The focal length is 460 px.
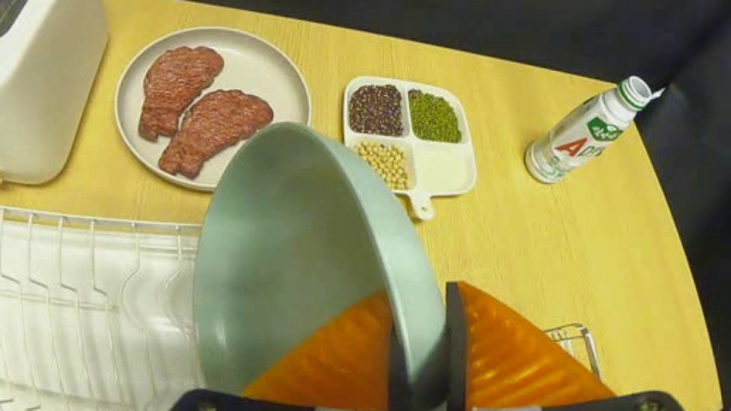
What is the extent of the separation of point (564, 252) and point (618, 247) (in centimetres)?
9.7

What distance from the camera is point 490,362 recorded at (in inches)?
4.06

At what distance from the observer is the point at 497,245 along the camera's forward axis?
486 mm

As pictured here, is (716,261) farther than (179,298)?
Yes

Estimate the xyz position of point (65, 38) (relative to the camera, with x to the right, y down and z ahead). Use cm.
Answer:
(-25.6, -13.5, 30.4)

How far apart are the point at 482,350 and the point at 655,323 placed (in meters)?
0.536

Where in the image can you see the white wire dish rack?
[44,316]

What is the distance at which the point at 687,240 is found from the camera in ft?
2.757

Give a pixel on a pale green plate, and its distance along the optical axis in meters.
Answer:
(296, 245), 0.233 meters

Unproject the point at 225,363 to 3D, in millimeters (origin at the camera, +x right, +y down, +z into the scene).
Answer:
(-82, 108, 249)

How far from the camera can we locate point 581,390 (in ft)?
0.282

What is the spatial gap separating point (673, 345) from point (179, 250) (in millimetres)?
587

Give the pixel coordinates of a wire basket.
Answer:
(574, 345)

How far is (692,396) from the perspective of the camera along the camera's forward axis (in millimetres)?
464

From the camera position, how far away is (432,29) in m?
0.683

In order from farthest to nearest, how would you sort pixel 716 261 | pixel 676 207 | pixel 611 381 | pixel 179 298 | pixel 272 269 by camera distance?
pixel 676 207 > pixel 716 261 > pixel 611 381 > pixel 179 298 > pixel 272 269

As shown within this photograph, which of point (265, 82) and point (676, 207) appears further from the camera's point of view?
point (676, 207)

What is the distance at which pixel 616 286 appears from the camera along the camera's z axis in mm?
511

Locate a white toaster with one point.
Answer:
(9, 53)

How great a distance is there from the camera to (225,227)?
0.831 ft

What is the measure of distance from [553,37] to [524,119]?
10.67 inches
